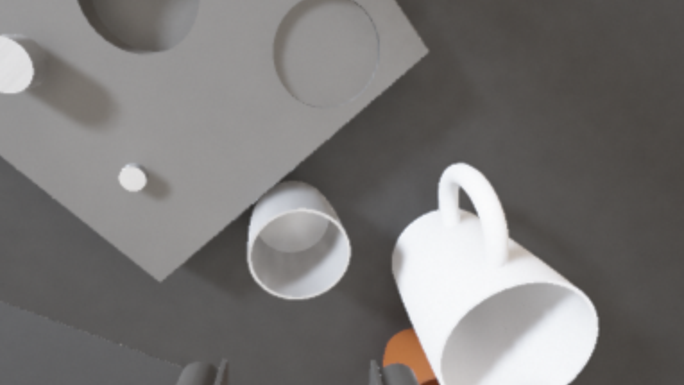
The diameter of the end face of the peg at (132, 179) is 1.2 cm.
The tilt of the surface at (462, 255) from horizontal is 87 degrees.
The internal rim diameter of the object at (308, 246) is 4.7 cm.
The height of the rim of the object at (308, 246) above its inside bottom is 4.3 cm.
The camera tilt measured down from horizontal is 66 degrees.
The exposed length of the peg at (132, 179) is 0.6 cm.
